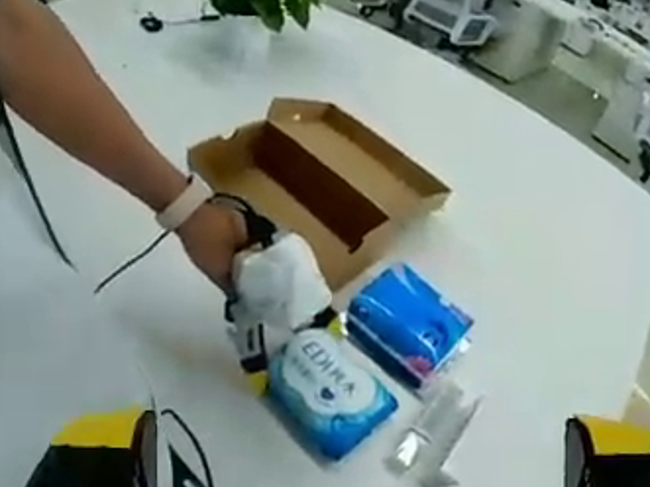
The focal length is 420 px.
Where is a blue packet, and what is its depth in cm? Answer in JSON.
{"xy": [403, 324], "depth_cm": 49.7}
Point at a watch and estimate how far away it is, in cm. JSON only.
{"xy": [197, 193], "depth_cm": 37.6}
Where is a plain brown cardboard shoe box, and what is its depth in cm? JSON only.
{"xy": [311, 167], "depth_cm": 64.6}
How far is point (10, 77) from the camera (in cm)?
25.0
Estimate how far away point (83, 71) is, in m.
0.295
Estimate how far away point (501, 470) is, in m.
0.445
